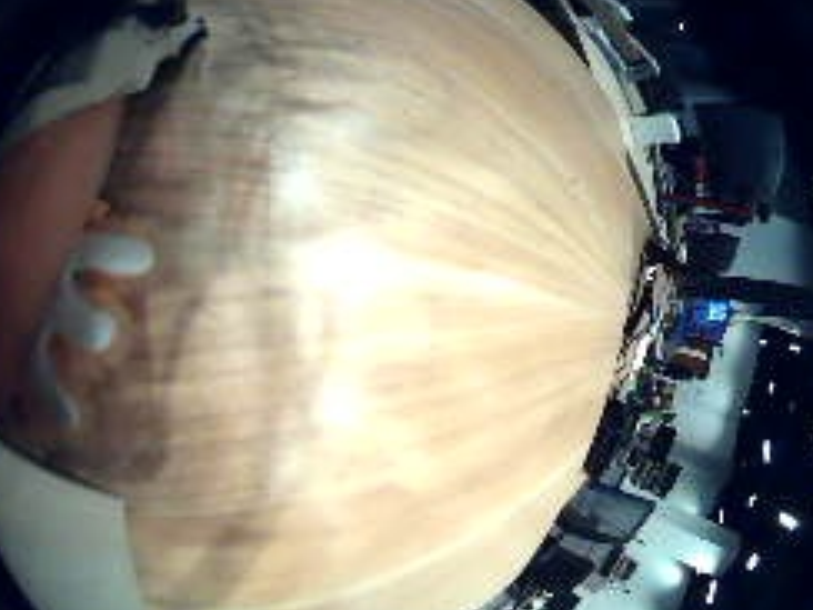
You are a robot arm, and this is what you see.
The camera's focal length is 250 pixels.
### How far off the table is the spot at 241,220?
0.0 cm

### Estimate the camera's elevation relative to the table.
6.5 cm

